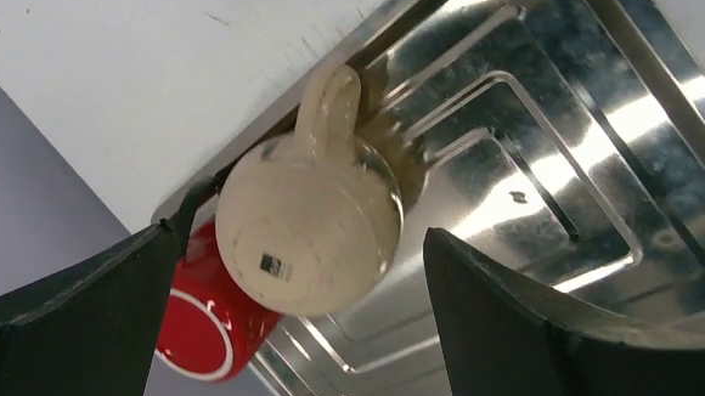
(1) Is it the beige mug at x=309, y=211 or the red mug at x=214, y=327 that is closer to the gripper's fingertips?
Solution: The beige mug
(2) Based on the image, should the gripper go left or right to retreat from the metal tray at x=523, y=67?
Solution: Left
(3) Toward the red mug at x=214, y=327 in the image: is the metal tray at x=523, y=67 moved up or down?
Solution: Down
(4) After the gripper moves 20 cm in its pointing direction, are the fingertips short of the point level with the metal tray at x=523, y=67? (Y/N)
Solution: N
